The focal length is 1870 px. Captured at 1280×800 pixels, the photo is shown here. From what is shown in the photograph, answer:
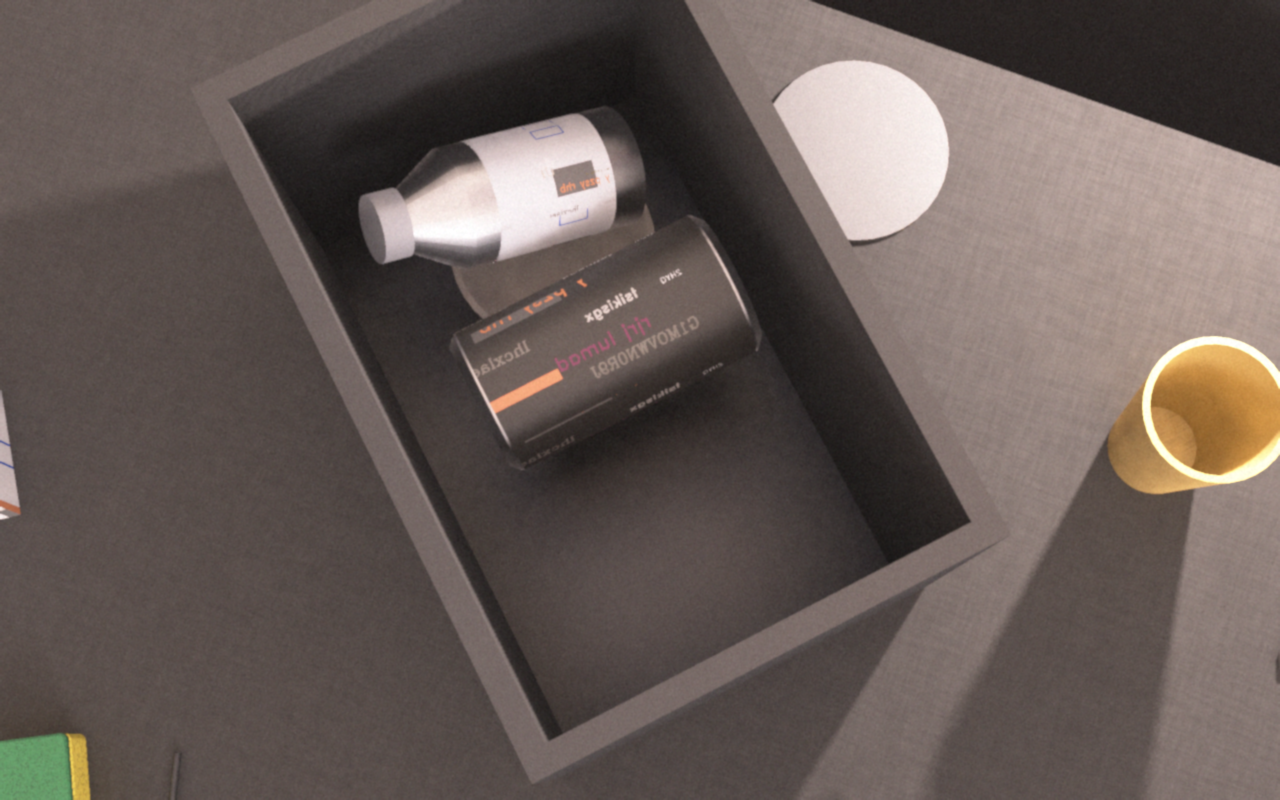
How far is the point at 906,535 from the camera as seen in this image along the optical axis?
83.3 cm

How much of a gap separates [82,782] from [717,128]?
1.409ft

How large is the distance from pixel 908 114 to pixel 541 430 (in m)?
0.295

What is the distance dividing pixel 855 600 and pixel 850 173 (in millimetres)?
320

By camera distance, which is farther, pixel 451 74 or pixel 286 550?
pixel 286 550

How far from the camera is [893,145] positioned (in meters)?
0.951

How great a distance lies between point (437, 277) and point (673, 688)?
325 millimetres

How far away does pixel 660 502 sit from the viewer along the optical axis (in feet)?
3.011

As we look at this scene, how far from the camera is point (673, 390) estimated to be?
80.0cm

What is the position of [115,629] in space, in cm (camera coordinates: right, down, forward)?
(-25.6, 11.2, 91.0)

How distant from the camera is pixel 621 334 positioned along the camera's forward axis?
2.545 feet

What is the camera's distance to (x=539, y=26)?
81.3 centimetres

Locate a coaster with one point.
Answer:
[867, 144]

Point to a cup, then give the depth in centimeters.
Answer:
[1199, 419], 90.9 centimeters

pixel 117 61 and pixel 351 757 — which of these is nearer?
pixel 351 757

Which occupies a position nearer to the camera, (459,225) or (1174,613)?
(459,225)

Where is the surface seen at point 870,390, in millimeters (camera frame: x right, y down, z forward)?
(93, -4, 757)

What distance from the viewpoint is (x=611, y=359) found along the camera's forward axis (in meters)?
0.776

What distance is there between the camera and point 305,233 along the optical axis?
0.833m
